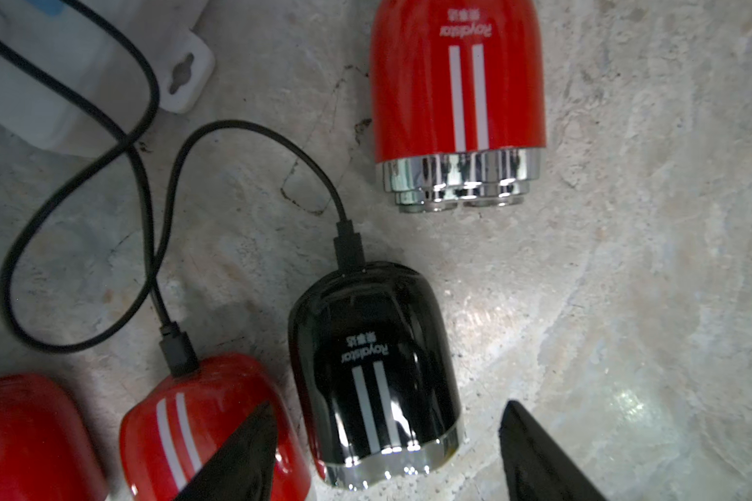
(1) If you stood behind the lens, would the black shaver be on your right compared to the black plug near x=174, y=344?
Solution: yes
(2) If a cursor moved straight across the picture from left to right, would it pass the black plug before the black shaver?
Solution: yes
